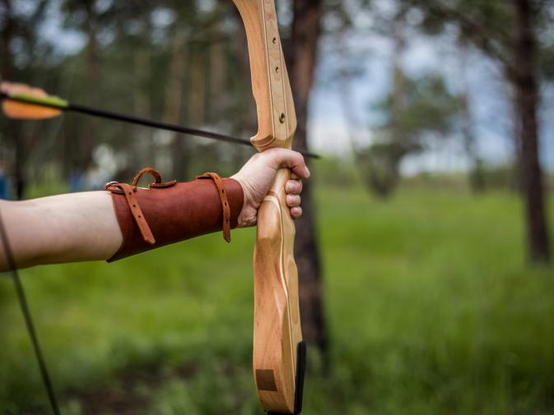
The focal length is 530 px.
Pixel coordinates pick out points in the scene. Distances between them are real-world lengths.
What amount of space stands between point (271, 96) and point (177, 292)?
4562 mm

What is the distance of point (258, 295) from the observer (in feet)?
4.06

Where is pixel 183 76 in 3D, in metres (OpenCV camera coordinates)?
(-2.35, -3.29, 13.24)

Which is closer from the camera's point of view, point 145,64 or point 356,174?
point 145,64

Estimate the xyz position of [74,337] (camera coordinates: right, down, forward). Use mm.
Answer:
(-1559, 1001, 4072)

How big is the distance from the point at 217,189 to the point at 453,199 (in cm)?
1110

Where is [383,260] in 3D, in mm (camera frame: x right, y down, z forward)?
(1350, 680, 6740)

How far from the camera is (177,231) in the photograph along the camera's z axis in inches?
44.0

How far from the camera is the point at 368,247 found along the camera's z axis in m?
7.47

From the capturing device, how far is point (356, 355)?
11.2 ft

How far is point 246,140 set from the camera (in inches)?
51.4

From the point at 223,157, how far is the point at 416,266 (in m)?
7.42

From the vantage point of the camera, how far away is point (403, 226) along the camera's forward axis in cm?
805

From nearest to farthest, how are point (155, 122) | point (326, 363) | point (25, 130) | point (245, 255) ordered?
point (155, 122) → point (326, 363) → point (245, 255) → point (25, 130)

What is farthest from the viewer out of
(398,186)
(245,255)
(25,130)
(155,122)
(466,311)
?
(398,186)

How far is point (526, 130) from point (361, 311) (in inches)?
95.5

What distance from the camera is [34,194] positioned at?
5.80m

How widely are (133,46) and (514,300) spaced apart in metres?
6.66

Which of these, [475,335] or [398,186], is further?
[398,186]

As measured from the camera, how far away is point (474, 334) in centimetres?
338

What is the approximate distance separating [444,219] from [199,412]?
279 inches

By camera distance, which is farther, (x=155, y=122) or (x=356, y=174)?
(x=356, y=174)

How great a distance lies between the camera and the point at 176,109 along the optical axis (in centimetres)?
1162
